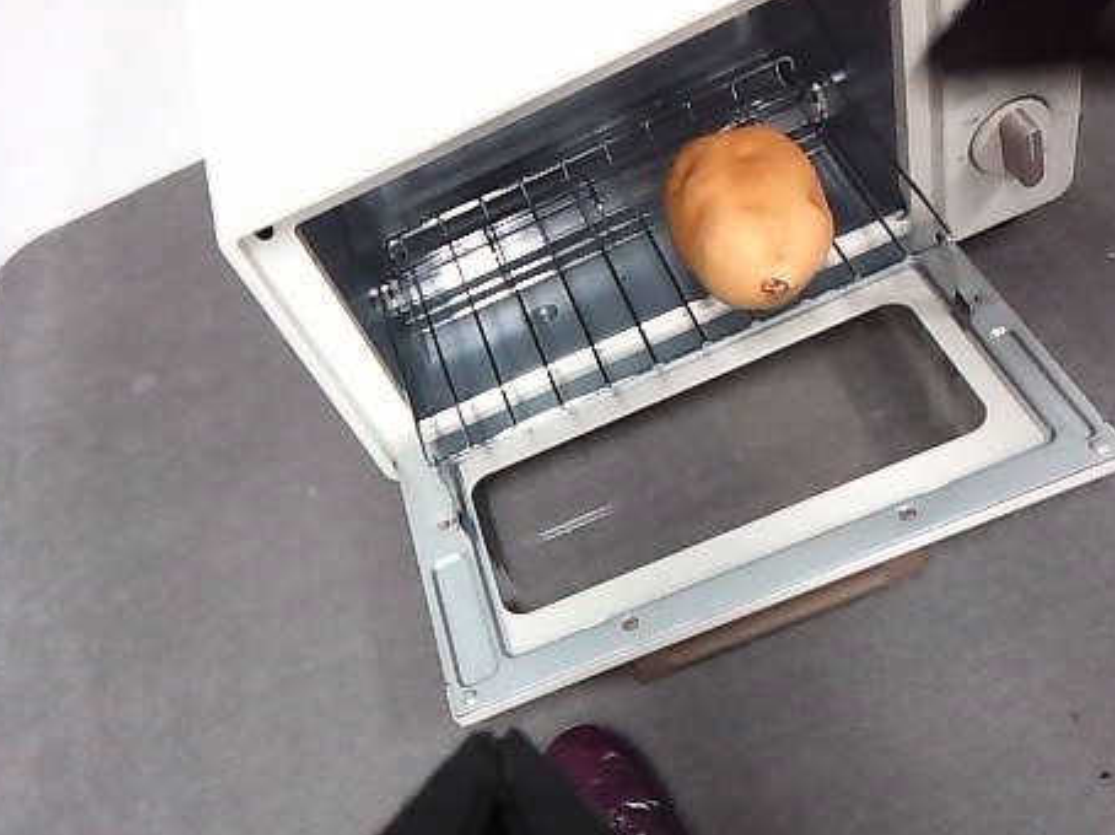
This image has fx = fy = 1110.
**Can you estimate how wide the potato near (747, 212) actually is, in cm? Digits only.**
6.8

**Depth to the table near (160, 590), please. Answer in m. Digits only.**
0.641

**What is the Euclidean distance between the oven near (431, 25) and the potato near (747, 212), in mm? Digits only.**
155

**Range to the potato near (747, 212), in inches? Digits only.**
19.0

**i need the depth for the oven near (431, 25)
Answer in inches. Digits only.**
18.4

